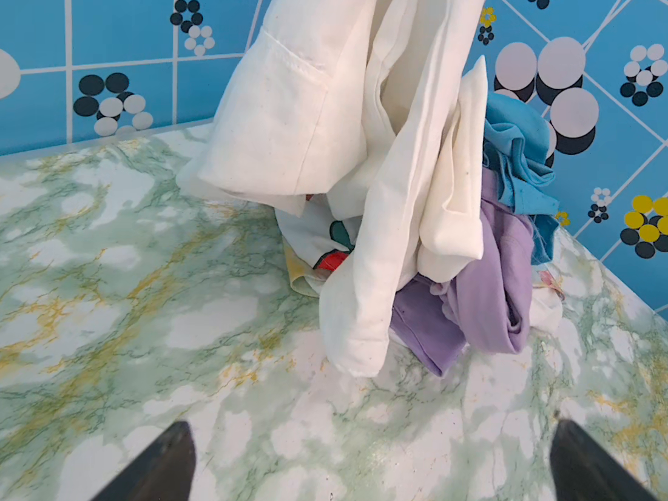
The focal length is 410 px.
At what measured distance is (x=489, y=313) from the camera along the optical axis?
0.335 m

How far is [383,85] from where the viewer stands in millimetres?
249

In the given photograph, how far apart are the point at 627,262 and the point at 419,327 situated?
489mm

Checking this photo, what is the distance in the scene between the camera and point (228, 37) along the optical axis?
1.694 feet

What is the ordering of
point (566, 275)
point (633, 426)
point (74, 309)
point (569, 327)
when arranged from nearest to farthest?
point (74, 309)
point (633, 426)
point (569, 327)
point (566, 275)

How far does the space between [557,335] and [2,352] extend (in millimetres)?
565

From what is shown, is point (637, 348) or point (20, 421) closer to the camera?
point (20, 421)

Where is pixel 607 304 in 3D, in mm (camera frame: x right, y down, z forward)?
(405, 73, 577)

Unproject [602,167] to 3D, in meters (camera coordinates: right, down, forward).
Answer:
(0.449, -0.129, 0.631)

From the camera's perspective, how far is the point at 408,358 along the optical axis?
17.09 inches

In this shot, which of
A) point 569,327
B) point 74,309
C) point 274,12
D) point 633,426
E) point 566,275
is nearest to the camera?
point 274,12

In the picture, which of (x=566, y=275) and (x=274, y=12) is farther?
(x=566, y=275)

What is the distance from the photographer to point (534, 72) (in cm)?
65.7

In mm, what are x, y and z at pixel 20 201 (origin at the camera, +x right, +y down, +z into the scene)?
(-294, -47, 413)

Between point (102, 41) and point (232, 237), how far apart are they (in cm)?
23.6

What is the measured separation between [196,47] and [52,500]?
0.436 meters

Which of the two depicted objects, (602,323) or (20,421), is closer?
(20,421)

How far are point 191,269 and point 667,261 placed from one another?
0.697 metres

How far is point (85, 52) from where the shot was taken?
0.434 meters

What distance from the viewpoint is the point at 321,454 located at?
1.180 ft

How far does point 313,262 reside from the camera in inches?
15.15

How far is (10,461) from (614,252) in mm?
791

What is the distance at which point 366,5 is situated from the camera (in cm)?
21.2
